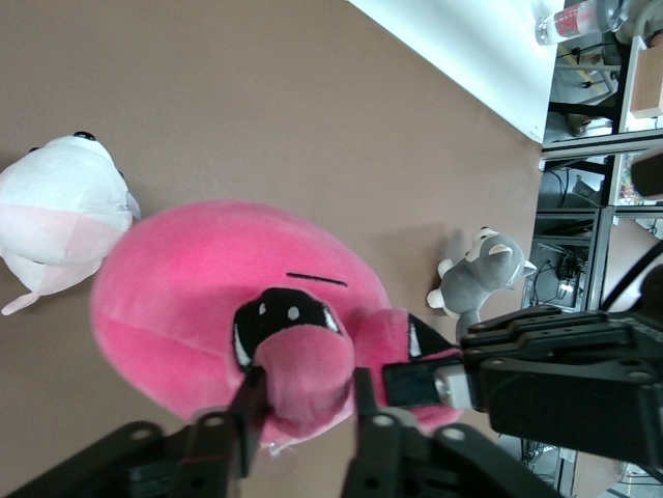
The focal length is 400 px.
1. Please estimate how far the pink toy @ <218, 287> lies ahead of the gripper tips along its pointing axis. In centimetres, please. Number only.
3.2
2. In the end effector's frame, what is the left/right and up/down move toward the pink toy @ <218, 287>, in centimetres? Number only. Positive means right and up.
[-4.6, 4.3]
